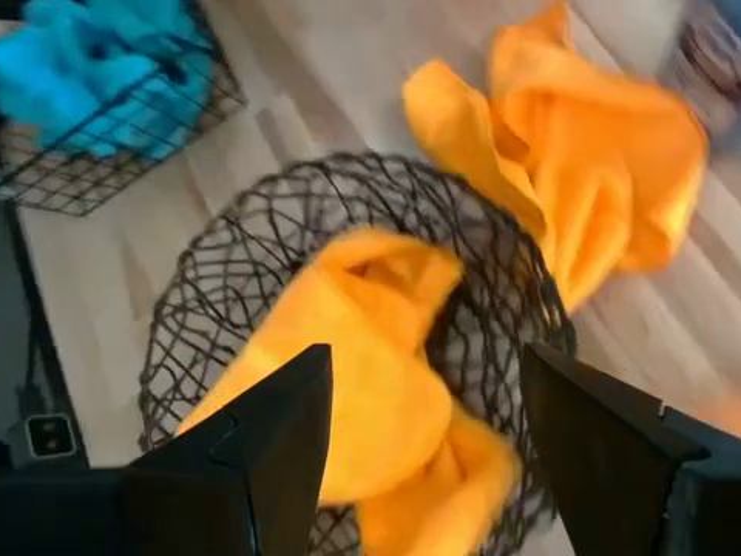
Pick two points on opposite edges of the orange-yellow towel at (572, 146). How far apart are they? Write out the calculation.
True size ≈ 22.8 cm
Opposite edges: (491, 56), (671, 256)
Size in pixels = √((671 - 491)² + (256 - 56)²) = 269 px
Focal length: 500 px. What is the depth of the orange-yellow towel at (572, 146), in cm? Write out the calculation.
Distance from the camera = focal length × true size / size in pixels = 500 × 22.8 / 269 = 42.4 cm
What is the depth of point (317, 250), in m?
0.47
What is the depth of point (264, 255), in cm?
49.7
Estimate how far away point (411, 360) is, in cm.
37.4
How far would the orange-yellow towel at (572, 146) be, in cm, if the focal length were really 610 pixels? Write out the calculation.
Distance from the camera = focal length × true size / size in pixels = 610 × 22.8 / 269 = 51.7 cm
